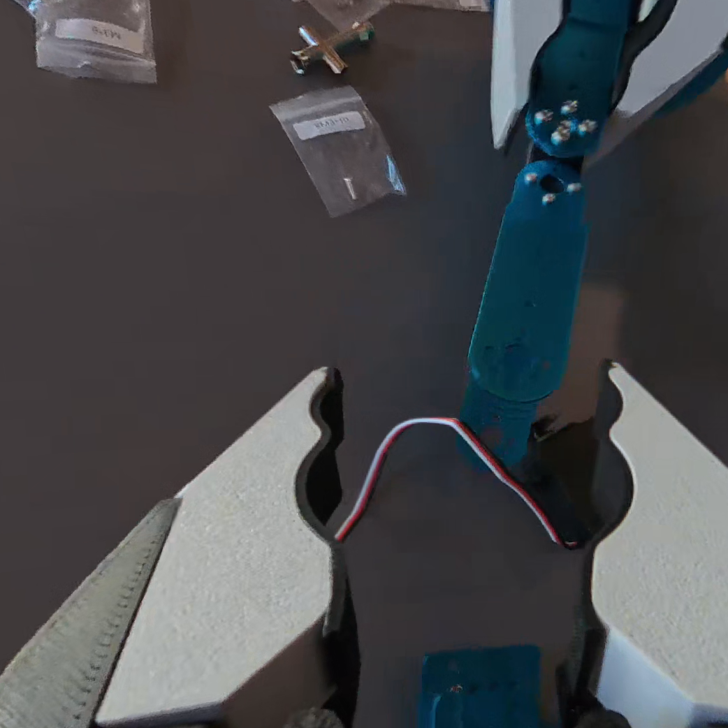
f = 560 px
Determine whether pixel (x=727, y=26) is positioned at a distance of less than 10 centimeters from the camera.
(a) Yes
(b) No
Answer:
b
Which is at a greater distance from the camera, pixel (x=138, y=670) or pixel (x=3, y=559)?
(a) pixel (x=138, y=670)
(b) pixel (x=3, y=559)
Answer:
b
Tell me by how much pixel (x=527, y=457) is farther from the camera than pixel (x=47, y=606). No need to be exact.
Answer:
3 centimeters
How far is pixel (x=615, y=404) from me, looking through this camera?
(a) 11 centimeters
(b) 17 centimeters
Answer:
a
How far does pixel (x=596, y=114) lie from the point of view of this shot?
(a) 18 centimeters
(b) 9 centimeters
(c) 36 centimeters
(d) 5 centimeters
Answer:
a
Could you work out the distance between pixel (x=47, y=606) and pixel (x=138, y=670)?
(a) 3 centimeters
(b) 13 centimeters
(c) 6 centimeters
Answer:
b
